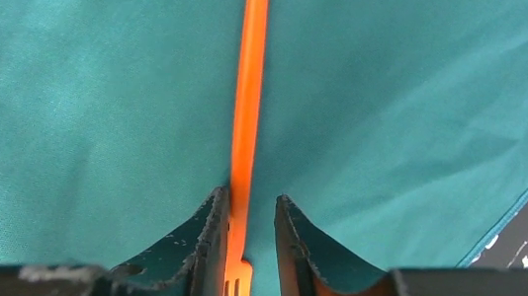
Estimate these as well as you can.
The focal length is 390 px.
Measured at the fingertips, my distance to the orange fork is forty-four millimetres.
